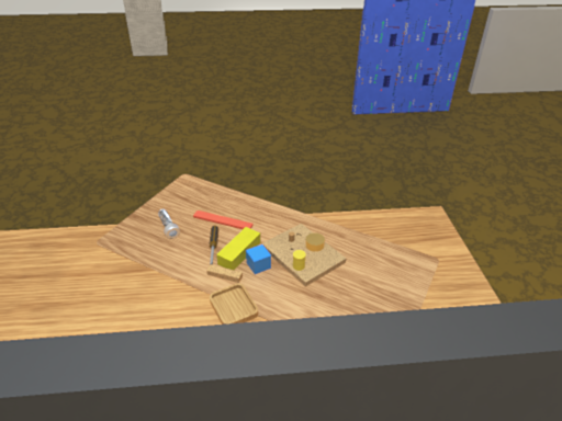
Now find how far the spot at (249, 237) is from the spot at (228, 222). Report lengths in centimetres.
9.3
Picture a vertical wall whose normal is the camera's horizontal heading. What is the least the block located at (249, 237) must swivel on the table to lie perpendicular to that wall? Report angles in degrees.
31
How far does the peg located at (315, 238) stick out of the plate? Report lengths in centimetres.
1.7
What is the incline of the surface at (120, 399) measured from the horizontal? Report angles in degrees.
90
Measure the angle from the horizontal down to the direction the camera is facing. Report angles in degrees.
38
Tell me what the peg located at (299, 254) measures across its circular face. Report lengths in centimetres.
2.4
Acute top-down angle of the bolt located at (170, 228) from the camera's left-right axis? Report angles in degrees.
62
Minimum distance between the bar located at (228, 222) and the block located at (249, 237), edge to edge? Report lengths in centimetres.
2.0
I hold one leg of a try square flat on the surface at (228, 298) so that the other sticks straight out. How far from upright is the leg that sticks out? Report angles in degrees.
1
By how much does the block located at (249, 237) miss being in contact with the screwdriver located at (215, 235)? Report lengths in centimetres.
0.8
